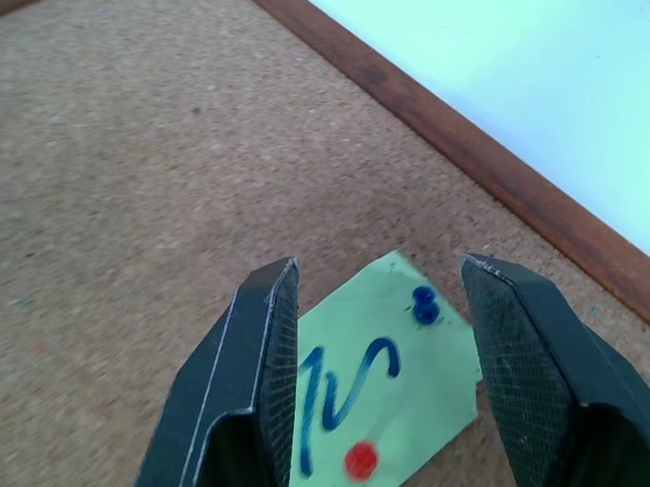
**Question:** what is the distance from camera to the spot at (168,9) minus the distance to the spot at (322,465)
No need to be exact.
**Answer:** approximately 10 centimetres

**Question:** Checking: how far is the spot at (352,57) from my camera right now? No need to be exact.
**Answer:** approximately 19 centimetres

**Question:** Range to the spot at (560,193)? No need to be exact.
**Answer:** approximately 15 centimetres

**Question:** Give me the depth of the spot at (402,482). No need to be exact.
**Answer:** approximately 11 centimetres

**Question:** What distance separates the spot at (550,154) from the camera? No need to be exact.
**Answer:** approximately 18 centimetres

